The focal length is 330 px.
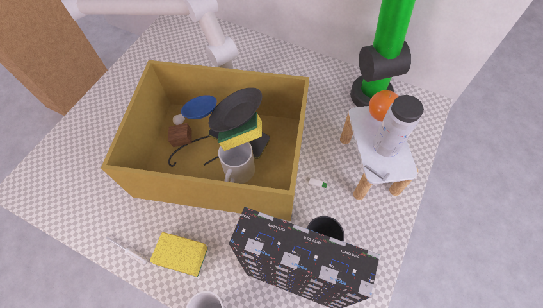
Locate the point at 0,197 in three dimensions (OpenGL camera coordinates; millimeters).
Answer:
(-686, -111, -839)

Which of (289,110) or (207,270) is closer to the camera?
(207,270)

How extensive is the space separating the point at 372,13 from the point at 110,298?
1.43m

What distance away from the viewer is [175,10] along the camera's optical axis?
810 millimetres

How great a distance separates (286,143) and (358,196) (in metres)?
0.23

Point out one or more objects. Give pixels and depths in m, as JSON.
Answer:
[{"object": "sponge", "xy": [241, 133], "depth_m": 0.725}, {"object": "mug", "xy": [237, 159], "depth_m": 0.868}, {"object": "box", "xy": [303, 260], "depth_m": 0.458}, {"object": "block", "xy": [180, 135], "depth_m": 0.866}]

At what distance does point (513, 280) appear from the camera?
1370mm

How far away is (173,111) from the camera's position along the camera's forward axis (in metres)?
0.95

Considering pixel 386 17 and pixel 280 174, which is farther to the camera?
pixel 280 174

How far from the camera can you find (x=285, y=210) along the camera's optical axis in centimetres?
73.0

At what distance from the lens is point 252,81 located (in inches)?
32.08

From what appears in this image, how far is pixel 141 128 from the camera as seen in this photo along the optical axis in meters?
0.81

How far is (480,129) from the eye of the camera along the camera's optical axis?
1714mm

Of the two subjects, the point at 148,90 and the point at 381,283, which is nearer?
the point at 381,283

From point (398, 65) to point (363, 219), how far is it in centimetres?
38.1

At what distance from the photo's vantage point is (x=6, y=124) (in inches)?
70.65

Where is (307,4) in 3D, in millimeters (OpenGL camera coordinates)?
(101, 415, -920)

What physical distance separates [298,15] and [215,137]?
435 mm
